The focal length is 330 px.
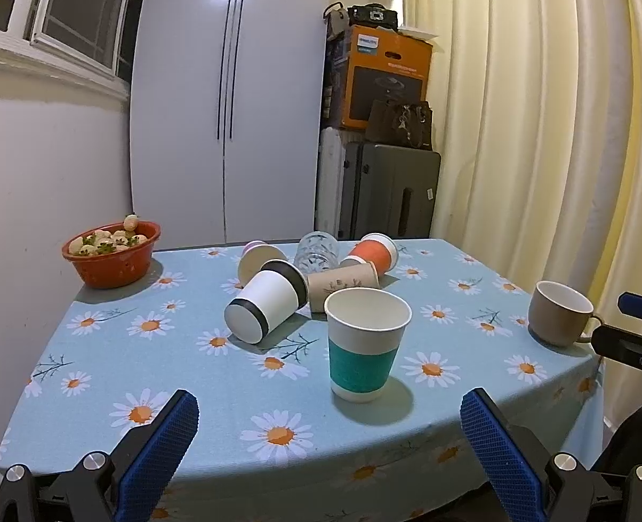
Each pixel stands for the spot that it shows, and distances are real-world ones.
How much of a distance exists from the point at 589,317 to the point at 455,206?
111.0cm

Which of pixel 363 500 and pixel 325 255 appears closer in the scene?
pixel 363 500

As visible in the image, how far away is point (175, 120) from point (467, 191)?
56.73 inches

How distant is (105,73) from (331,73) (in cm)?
111.9

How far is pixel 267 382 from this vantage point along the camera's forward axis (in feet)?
1.009

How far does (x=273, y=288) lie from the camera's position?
37.5 centimetres

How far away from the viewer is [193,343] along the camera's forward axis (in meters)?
0.355

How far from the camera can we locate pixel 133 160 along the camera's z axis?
1.456 m

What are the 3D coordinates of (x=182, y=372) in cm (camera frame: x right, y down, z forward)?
(-14.6, 11.2, 30.8)

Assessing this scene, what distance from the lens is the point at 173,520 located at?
0.203 m

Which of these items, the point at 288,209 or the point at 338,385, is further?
the point at 288,209

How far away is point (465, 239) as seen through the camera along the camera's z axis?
132.3 centimetres

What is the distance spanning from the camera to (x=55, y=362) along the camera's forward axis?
28.6 centimetres

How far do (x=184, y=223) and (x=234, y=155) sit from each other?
1.465ft

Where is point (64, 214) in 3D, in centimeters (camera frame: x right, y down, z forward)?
(-82.0, -17.8, 81.4)

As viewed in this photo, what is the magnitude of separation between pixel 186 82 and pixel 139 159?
0.455 meters

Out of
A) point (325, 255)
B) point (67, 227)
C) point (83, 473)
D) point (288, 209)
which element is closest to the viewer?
point (83, 473)

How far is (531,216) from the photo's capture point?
0.985 meters

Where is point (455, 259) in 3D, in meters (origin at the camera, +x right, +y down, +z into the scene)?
(0.292, -0.007, 0.679)

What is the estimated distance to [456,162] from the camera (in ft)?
4.357

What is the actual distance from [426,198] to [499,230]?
0.390 m

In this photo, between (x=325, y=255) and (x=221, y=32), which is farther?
(x=221, y=32)

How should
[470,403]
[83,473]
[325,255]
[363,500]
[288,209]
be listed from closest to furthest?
[83,473] < [470,403] < [363,500] < [325,255] < [288,209]
